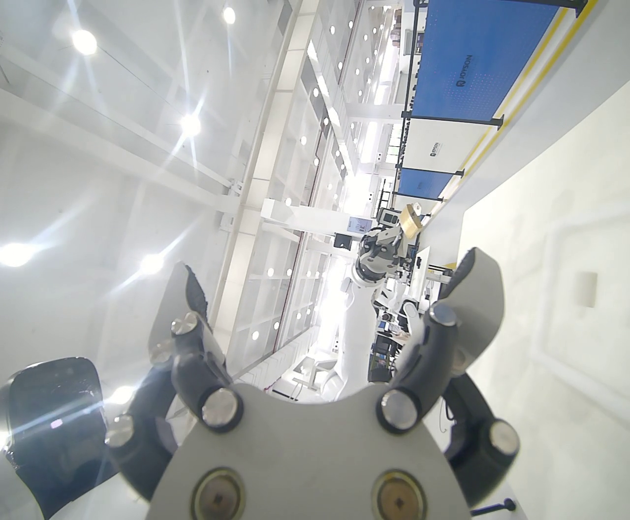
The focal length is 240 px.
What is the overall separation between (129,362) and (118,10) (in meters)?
4.50

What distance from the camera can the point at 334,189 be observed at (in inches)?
273.74

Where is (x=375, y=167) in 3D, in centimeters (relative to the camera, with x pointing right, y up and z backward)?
(164.8, 224.7, -640.2)

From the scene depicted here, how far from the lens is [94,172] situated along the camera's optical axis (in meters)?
2.59

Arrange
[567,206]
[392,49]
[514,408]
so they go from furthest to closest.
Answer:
[392,49] > [514,408] > [567,206]

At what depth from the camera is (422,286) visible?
8.125ft

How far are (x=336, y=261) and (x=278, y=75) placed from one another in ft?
15.35

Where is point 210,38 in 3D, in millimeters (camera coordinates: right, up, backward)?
(-1565, 3139, -3291)

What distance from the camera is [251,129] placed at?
4.54 metres

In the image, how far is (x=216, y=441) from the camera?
2.19 inches

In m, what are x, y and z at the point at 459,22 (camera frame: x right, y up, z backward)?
(1.054, 1.658, -1.586)

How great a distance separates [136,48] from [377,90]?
572.7cm

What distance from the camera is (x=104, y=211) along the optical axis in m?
2.75

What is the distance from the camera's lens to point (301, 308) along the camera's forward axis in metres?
6.93

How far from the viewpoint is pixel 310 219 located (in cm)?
486.5

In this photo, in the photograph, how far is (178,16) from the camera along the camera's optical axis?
9.262ft

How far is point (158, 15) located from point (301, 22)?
9.592 feet

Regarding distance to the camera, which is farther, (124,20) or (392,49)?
(392,49)

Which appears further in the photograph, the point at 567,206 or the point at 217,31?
the point at 217,31

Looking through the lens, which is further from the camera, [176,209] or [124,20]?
[176,209]

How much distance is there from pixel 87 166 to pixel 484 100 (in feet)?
14.15

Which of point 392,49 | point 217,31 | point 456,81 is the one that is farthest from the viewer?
point 392,49

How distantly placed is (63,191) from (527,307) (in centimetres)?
378.4
